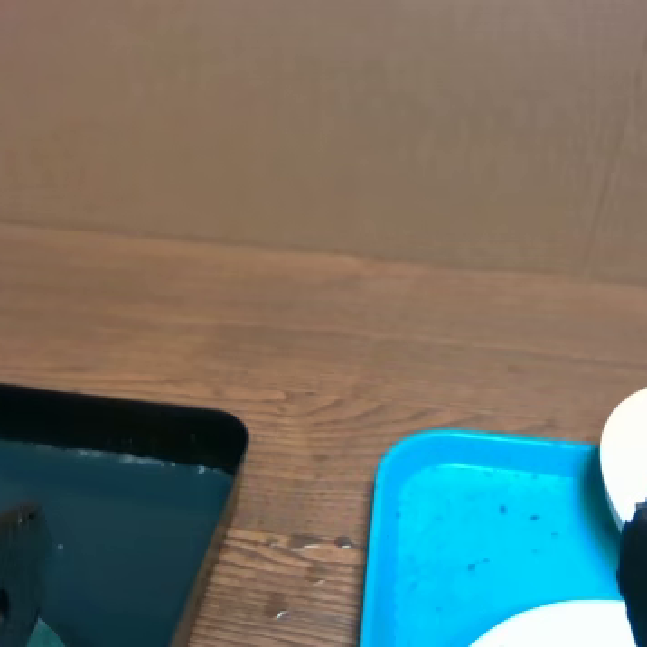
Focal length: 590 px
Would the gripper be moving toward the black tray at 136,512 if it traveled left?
yes
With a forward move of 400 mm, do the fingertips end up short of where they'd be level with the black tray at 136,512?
no
